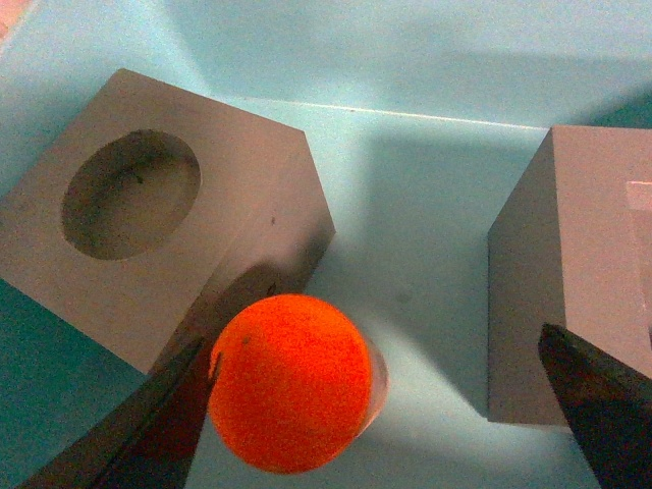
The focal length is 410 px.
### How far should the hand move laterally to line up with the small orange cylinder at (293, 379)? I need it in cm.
1.7cm left

